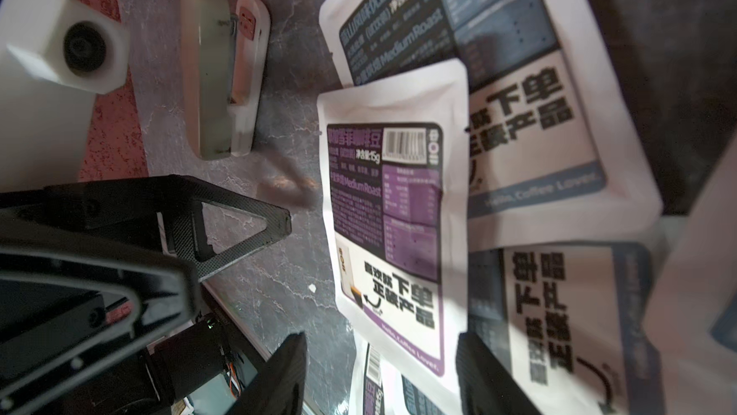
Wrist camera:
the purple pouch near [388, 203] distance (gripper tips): 5.0 cm
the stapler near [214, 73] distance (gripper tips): 17.0 cm
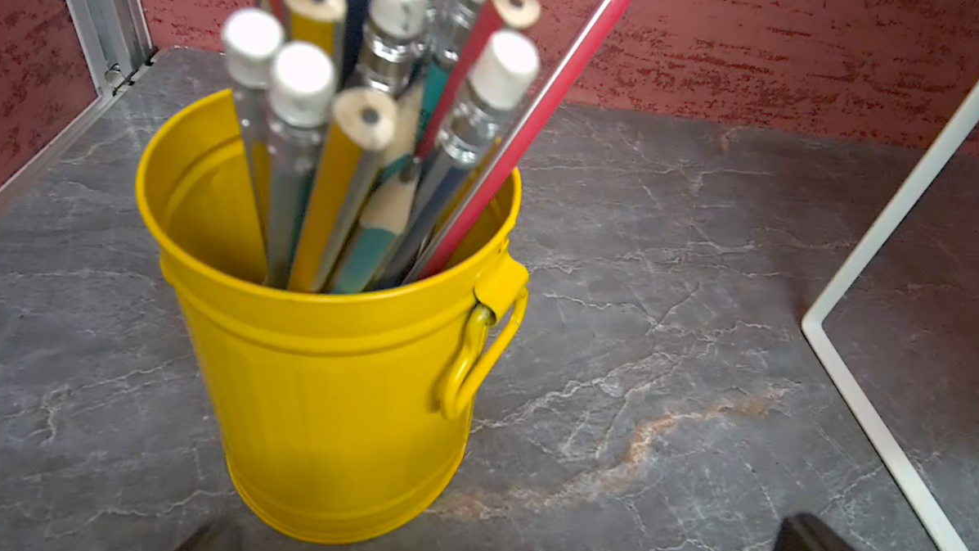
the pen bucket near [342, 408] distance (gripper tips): 6.1 cm
